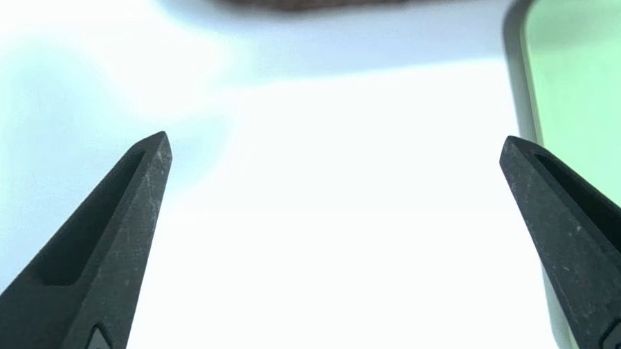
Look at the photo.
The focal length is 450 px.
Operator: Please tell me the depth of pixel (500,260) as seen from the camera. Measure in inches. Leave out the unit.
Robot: 12.0
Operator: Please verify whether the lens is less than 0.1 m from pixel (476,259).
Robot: No.
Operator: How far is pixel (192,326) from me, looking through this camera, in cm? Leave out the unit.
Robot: 30.3
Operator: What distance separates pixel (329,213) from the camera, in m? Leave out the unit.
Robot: 0.309
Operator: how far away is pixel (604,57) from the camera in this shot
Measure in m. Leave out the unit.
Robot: 0.313
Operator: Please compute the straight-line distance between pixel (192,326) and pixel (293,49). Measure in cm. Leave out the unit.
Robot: 20.5
